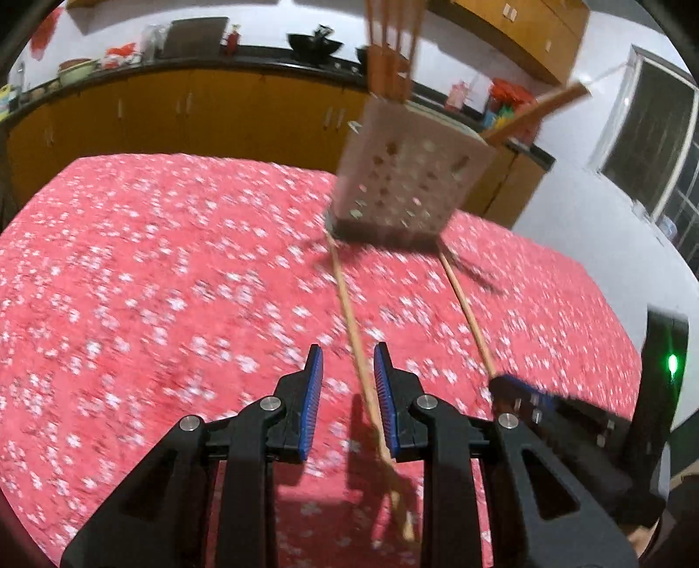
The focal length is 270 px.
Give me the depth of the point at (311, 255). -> Approximately 24.0 cm
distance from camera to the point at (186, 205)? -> Approximately 23.7 cm
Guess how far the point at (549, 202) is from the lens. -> Approximately 149.1 cm
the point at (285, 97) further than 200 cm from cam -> Nope
